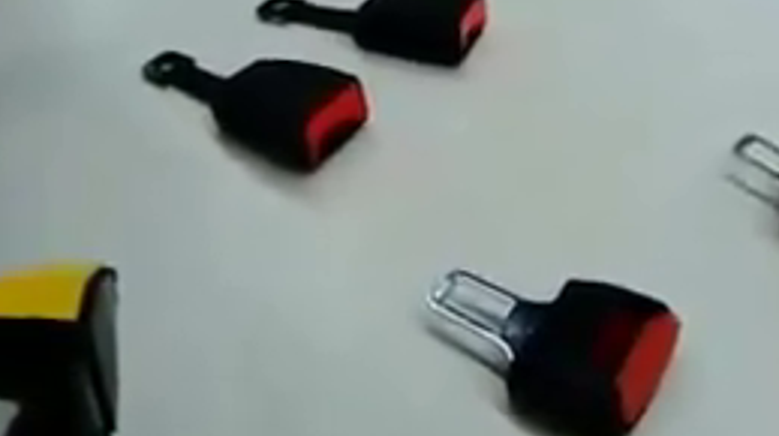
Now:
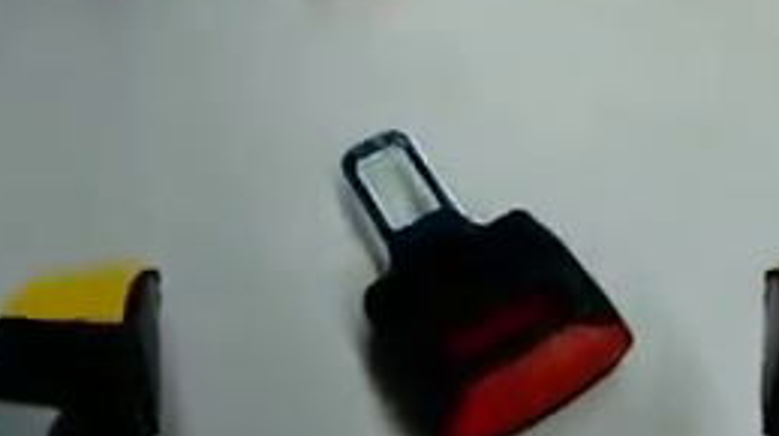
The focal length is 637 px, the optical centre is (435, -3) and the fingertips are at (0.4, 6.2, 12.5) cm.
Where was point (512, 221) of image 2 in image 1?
[571, 287]
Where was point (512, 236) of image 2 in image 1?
[580, 292]
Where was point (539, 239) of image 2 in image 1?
[597, 287]
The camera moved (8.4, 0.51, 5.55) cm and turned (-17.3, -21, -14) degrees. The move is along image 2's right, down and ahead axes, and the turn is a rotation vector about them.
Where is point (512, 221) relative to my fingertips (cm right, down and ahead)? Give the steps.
Same point in image 1: (571, 287)
Lens distortion: noticeable, but triangulation still works here
Without the rotation = (571, 287) rotated by (17.3, 21, 14) degrees = (760, 153)
Disparity in x = 760 − 512 = 248 px
Pixels from centre = 760 − 435 = 325 px
Depth = (focal length × move right − pixels from centre × move ahead) / disparity = (637 × 8.4 − 325 × 5.55) / 248 = (5350.8 − 1803.75) / 248 = 3547.05 / 248 = 14.3 cm
Right of the camera ≈ 1.8 cm
Down from the camera ≈ 5.3 cm
From the fingertips = (right, down, depth) − fingertips = (1.8, 5.3, 14.3) − (0.4, 6.2, 12.5) = (1.4, -0.9, 1.8) cm
Is that point where the fingertips would close? no
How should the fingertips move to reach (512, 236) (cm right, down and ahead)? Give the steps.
Same point in image 1: (580, 292)
Lens distortion: noticeable, but triangulation still works here
Without the rotation = (580, 292) rotated by (17.3, 21, 14) degrees = (768, 161)
Disparity in x = 768 − 512 = 256 px
Pixels from centre = 768 − 435 = 333 px
Depth = (focal length × move right − pixels from centre × move ahead) / disparity = (637 × 8.4 − 333 × 5.55) / 256 = (5350.8 − 1848.15) / 256 = 3502.65 / 256 = 13.7 cm
Right of the camera ≈ 1.7 cm
Down from the camera ≈ 5.4 cm
From the fingertips = (right, down, depth) − fingertips = (1.7, 5.4, 13.7) − (0.4, 6.2, 12.5) = (1.3, -0.8, 1.2) cm
Is that point where the fingertips would close? maybe
